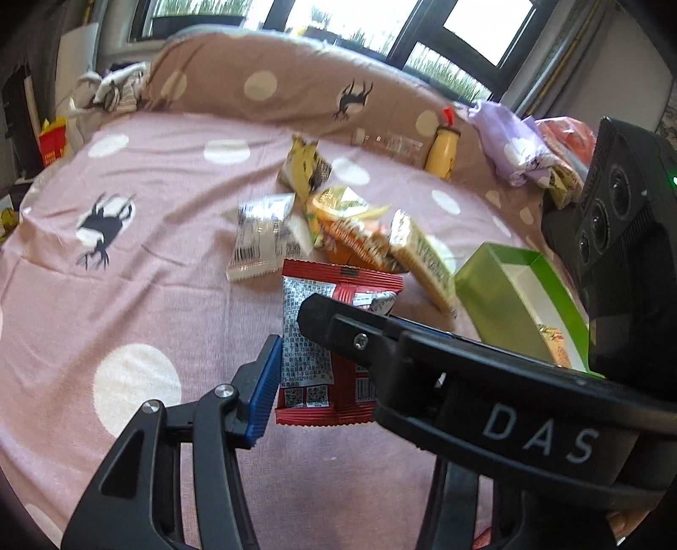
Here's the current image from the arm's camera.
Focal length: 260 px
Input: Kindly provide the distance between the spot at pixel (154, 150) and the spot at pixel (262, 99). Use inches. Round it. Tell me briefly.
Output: My estimate is 11 inches.
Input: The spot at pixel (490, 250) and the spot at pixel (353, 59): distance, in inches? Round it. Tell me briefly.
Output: They're about 20 inches apart.
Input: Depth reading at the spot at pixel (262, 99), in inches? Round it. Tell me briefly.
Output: 17 inches from the camera.
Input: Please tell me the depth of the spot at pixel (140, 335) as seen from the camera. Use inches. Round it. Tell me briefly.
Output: I'd estimate 6 inches.
